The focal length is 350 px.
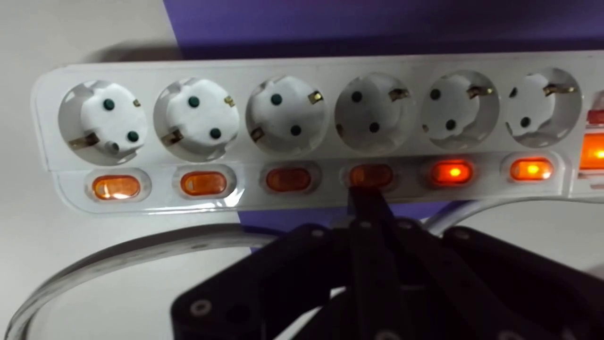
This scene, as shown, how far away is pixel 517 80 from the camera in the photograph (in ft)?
0.55

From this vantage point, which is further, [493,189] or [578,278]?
[493,189]

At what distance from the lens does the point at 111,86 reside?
0.17 m

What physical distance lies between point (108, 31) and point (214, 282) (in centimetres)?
15.9

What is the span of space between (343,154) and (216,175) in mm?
64

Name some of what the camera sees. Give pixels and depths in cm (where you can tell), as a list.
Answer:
- large switch (593, 150)
- dim switch (371, 174): 17.6 cm

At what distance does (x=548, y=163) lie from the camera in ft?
0.59

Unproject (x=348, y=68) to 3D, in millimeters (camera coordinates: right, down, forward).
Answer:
(21, -48, 161)

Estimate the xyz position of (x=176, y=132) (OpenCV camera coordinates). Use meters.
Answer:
(-0.065, -0.020, 0.176)

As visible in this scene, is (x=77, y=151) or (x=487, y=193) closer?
(x=77, y=151)

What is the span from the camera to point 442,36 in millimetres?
197

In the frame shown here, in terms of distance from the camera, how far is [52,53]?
18.5cm

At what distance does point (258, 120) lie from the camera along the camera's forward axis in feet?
0.58

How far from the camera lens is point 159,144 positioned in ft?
0.54

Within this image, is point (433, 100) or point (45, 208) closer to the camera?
point (433, 100)

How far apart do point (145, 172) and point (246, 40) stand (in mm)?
88

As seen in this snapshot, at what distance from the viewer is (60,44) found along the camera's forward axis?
18.4 cm

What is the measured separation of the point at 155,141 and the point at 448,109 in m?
0.15
